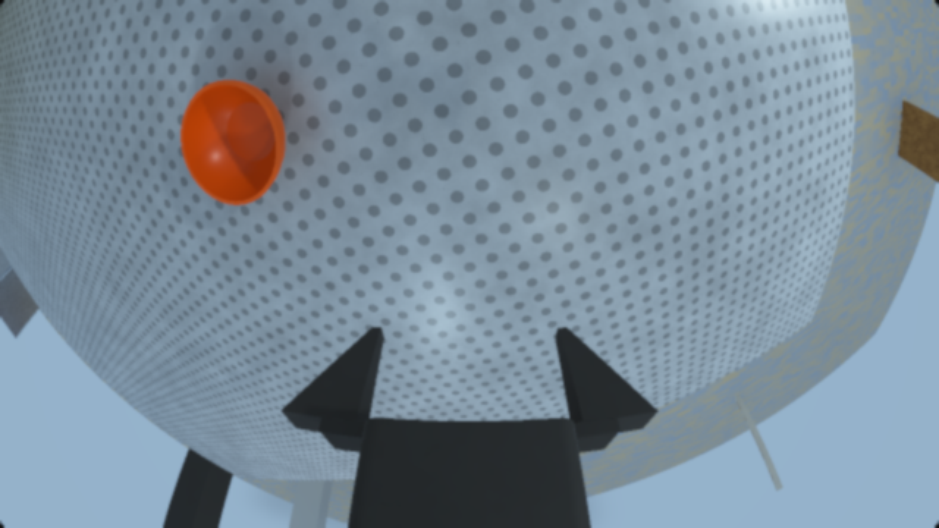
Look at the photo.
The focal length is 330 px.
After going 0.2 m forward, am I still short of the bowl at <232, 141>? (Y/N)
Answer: N
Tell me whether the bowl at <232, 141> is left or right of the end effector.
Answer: left
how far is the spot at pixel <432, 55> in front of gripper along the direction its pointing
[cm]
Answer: approx. 12.0 cm
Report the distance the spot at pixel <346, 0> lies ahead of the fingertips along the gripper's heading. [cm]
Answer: approx. 12.0 cm
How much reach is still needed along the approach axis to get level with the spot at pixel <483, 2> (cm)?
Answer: approx. 12.2 cm
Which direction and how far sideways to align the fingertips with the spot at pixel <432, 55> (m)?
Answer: left 0.023 m
